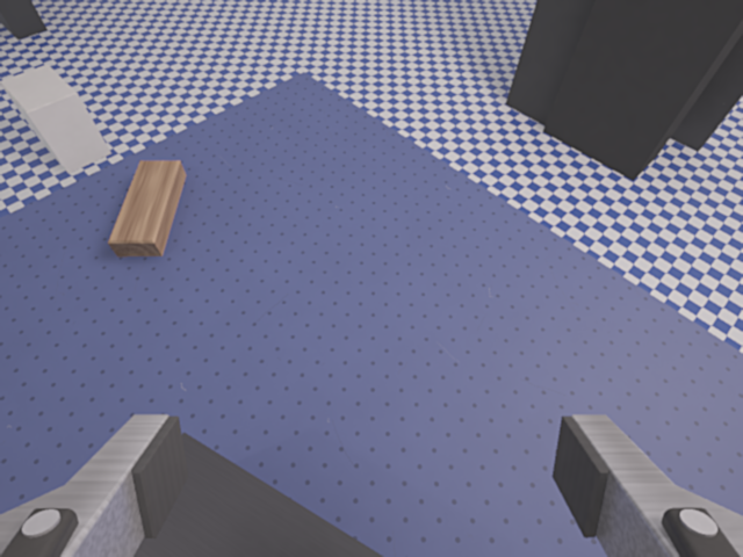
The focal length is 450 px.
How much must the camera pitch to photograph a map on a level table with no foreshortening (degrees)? 35
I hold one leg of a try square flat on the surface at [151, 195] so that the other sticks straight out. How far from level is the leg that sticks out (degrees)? 90
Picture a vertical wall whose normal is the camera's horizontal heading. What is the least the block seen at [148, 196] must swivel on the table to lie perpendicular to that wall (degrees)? 4
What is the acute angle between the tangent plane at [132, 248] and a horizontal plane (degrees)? 89
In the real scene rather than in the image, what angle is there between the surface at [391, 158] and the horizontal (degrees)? 0
